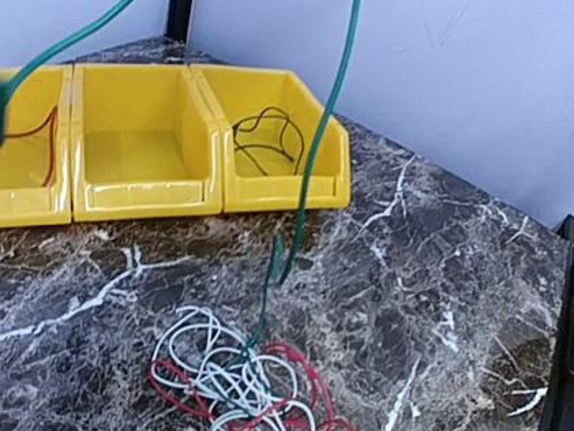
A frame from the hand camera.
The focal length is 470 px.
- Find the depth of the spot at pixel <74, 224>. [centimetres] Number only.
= 36.1
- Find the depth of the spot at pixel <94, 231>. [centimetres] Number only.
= 36.2
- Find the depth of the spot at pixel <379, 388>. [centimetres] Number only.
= 31.2
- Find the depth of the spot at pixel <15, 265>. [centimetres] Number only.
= 31.3
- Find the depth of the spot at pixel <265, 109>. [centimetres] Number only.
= 52.2
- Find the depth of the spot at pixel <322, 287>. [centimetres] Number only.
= 37.7
